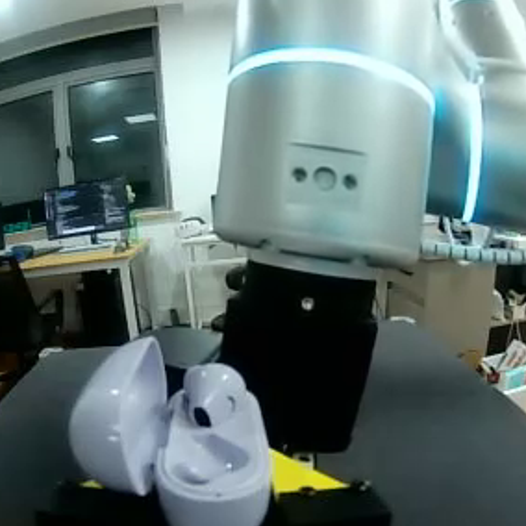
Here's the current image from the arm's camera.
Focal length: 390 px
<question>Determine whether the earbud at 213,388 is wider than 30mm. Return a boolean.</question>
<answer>false</answer>
